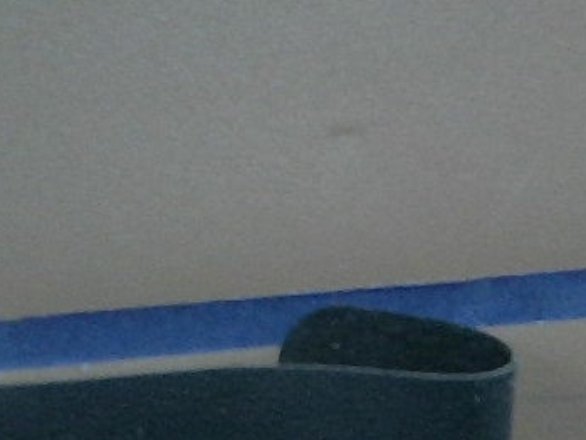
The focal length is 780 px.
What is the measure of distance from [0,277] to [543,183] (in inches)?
4.16

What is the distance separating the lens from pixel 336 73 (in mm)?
147

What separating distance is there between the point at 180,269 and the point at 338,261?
30mm

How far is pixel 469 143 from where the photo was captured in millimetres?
148

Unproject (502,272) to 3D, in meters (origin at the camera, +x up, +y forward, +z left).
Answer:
(-0.010, 0.151, -0.041)

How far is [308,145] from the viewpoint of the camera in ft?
0.49

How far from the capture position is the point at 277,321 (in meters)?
0.15

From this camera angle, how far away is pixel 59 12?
0.482 ft

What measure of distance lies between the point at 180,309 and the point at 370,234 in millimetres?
40

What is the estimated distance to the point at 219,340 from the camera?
0.500 feet

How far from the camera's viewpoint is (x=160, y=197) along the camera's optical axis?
0.15m

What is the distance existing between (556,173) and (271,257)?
5.8cm

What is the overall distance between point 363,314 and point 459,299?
0.063ft

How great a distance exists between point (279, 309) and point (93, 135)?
0.05m

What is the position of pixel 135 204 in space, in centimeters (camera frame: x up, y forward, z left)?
(0.3, 15.0, 3.0)

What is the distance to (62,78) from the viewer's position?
0.15 metres

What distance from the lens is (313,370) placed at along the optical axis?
0.14 metres

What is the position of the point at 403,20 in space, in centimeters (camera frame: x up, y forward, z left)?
(3.7, 14.6, -2.1)
